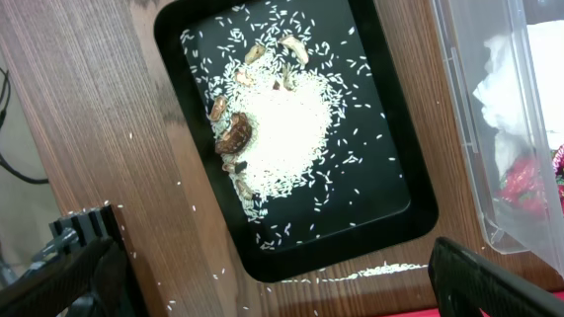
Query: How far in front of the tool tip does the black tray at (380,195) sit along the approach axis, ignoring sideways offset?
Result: 19.6 cm or so.
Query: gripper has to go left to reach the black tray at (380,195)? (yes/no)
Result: no
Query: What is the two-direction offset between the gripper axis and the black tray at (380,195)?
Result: Move 10.6 cm to the right and 12.0 cm down.
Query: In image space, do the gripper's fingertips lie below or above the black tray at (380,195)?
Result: The gripper's fingertips appear below the black tray at (380,195) in the photo.
